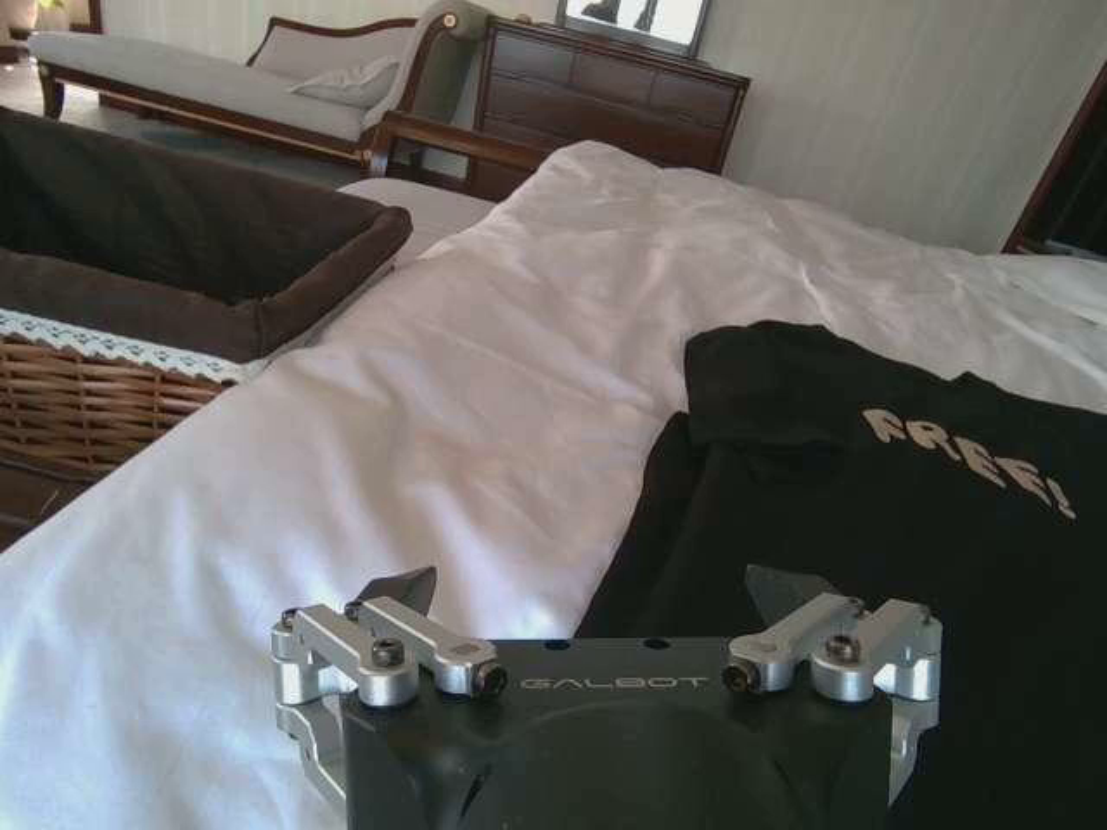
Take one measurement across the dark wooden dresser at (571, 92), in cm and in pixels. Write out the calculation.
Physical size ~ 109.8 cm
Opposite edges: (484, 71), (734, 132)
Size in pixels = sqrt((734 - 484)**2 + (132 - 71)**2) = 257 px
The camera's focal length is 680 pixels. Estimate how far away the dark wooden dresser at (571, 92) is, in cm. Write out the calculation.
Depth = focal length * physical size / size in pixels = 680 * 109.8 / 257 = 290.5 cm
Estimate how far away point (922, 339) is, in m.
0.798
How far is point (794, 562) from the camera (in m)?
0.359
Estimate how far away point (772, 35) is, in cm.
308.4
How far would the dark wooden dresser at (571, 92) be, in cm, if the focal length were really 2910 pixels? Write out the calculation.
Depth = focal length * physical size / size in pixels = 2910 * 109.8 / 257 = 1243.3 cm
